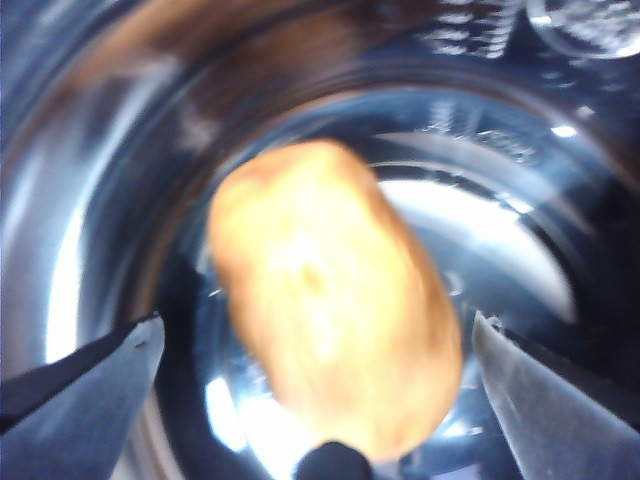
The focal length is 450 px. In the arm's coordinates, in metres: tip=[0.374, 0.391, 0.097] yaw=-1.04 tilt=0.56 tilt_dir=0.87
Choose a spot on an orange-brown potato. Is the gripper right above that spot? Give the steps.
Orange-brown potato: at (330, 301)
Where the gripper would land: (327, 325)
Gap right in the picture ≈ 0.010 m
Gap up in the picture ≈ 0.006 m
Picture right, in the arm's axes = (cos(yaw), sin(yaw)) = (cos(-1.04), sin(-1.04)) = (0.506, -0.862)
Picture up, in the arm's axes = (-sin(yaw), cos(yaw)) = (0.862, 0.506)
Move = gap right × picture right + gap up × picture up = 0.010 × (0.506, -0.862) + 0.006 × (0.862, 0.506) = (0.010, -0.006) m
Goal = tip + move = (0.374, 0.391) + (0.010, -0.006) = (0.384, 0.385) m
Length of the move = √(0.010² + (-0.006)²) = 0.012 m
Lined up (within 0.02 m)? 0.012 < 0.02, so yes
